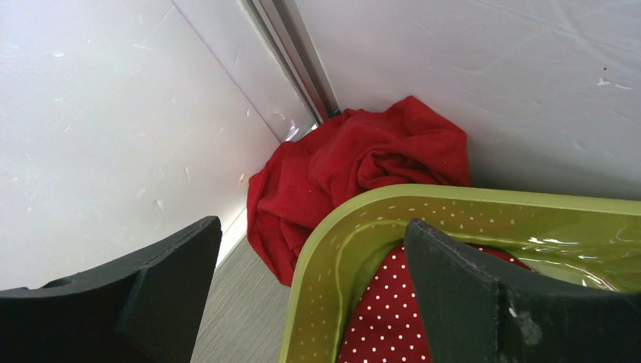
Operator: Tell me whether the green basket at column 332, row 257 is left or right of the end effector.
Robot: right
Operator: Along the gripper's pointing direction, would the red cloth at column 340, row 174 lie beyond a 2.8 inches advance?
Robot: Yes
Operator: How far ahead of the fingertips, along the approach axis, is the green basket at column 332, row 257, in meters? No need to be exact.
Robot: 0.04
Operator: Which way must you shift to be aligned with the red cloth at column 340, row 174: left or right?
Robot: right
